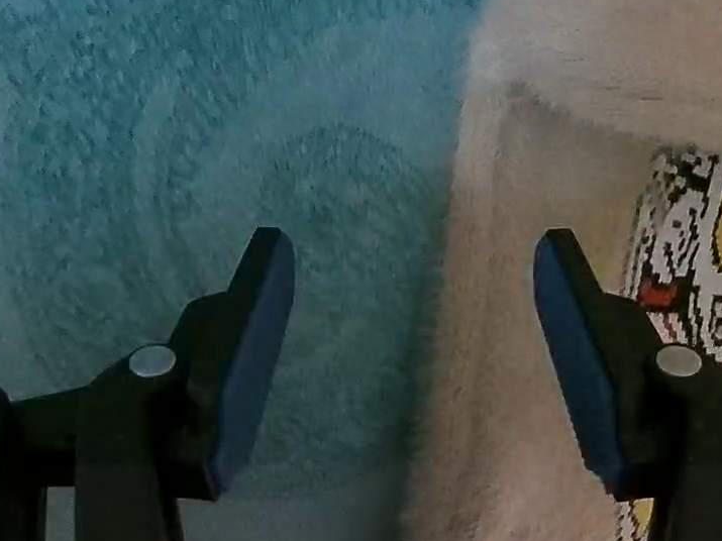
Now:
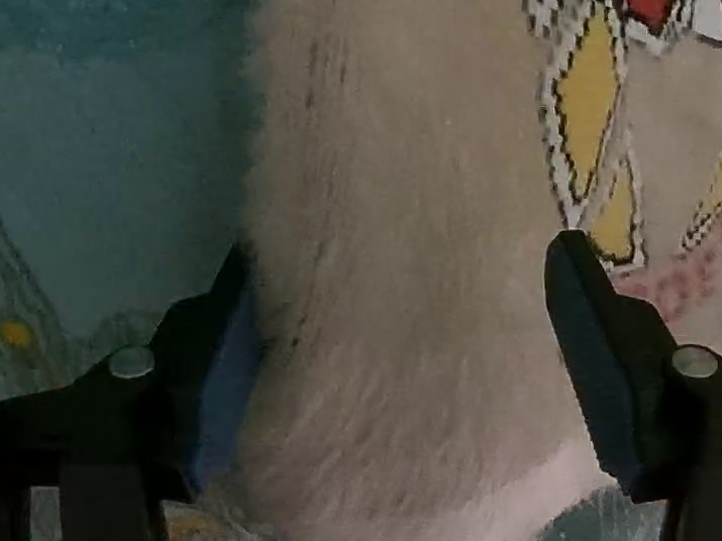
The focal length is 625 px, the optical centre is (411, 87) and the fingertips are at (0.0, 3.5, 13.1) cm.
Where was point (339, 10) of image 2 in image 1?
[476, 436]
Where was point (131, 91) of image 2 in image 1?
[313, 515]
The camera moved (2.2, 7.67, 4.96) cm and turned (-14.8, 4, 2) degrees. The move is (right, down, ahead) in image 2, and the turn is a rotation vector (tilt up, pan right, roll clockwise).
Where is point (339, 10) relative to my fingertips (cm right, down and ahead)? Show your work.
Same point in image 1: (476, 436)
Lens distortion: too large to triangulate
Depth by eye: about 13.1 cm
Right of the camera = (x - centre x) * depth / focal length = (339 - 411) * 13.1 / 625 = -1.5 cm
Down from the camera = (y - centre y) * depth / focal length = (10 - 87) * 13.1 / 625 = -1.6 cm
Offset = (right, down, depth) - fingertips = (-1.5, -1.6, 13.1) - (0.0, 3.5, 13.1) = (-1.5, -5.1, 0.0) cm
If I closed now, would that point be between the fingertips? no
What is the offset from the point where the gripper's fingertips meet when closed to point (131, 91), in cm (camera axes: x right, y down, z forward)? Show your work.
Same point in image 1: (313, 515)
Lens distortion: too large to triangulate
Depth by eye: about 11.7 cm
Right of the camera: about -5.6 cm
Down from the camera: about 0.1 cm
Offset = (right, down, depth) - fingertips = (-5.6, 0.1, 11.7) - (0.0, 3.5, 13.1) = (-5.6, -3.4, -1.4) cm
If I closed now, would that point be between the fingertips? no
